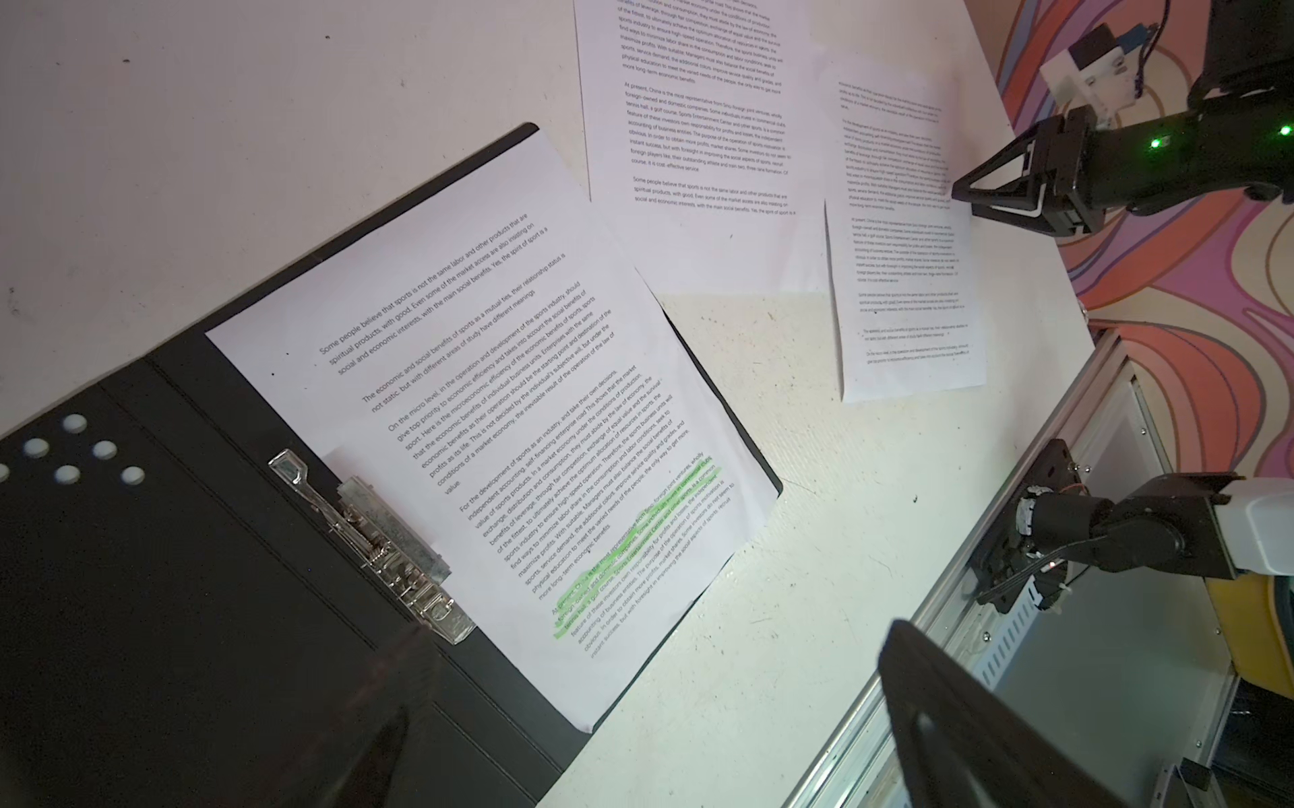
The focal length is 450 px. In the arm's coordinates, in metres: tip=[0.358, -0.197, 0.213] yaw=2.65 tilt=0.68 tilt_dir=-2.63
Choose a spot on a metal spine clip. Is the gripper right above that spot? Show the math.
Metal spine clip: pixel (397, 557)
Going straight down, the gripper lands at: (516, 517)
Offset right in the picture: about -0.062 m
Offset up in the picture: about -0.015 m
Picture right, in the arm's axes = (cos(yaw), sin(yaw)) = (cos(2.65), sin(2.65)) = (-0.882, 0.472)
Picture up, in the arm's axes = (-sin(yaw), cos(yaw)) = (-0.472, -0.882)
Move = offset right * picture right + offset up * picture up = -0.062 * (-0.882, 0.472) + (-0.015) * (-0.472, -0.882) = (0.062, -0.016) m
Target = tip + move = (0.358, -0.197) + (0.062, -0.016) = (0.420, -0.213) m
Length of the move = sqrt(0.062^2 + (-0.016)^2) = 0.064 m
Lined up (within 0.02 m)? 0.064 >= 0.02, so no
